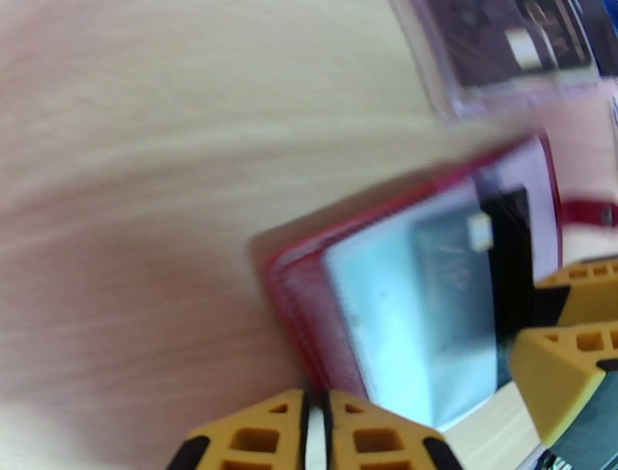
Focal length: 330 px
Distance of the red card holder at (299, 283) from the lens? Answer: 0.086 metres
How far does the red card holder at (299, 283) sit to either side of the jaws? Answer: 0.005 metres left
In this wrist-cam shot, should you move up or down to point straight at the red card holder at (299, 283)? Answer: up
